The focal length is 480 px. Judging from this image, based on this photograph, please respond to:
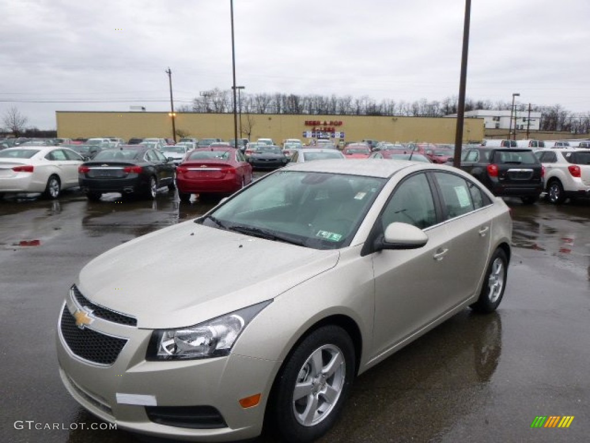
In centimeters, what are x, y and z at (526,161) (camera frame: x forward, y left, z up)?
(1337, -652, 168)

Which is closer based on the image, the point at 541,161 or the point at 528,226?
the point at 528,226

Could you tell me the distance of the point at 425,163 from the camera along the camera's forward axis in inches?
172

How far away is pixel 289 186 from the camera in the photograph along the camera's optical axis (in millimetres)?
4098

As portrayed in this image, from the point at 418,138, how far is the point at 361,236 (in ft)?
250

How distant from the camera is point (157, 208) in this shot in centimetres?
1228

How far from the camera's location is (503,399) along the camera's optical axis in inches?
130

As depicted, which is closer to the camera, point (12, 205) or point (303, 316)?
point (303, 316)

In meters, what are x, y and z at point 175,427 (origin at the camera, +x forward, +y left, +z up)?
(2.35, 0.59, -1.02)

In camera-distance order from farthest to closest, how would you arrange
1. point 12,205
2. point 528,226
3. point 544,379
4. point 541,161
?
point 541,161 > point 12,205 > point 528,226 > point 544,379

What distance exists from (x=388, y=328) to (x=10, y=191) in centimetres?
1218

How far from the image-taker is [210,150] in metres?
14.3

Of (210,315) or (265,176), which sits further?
(265,176)

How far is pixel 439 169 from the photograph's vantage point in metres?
4.32

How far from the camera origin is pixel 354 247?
3064 mm

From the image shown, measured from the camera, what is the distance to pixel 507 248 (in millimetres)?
5031

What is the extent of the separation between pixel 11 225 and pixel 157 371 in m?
8.87

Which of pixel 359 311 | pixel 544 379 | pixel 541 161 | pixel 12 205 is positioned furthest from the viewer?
pixel 541 161

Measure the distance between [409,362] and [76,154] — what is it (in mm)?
13831

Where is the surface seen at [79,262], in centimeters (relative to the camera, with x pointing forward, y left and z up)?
(665, 301, -58)

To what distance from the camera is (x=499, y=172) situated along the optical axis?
13.3m

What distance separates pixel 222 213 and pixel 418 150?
2585 cm

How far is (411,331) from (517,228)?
7482 millimetres
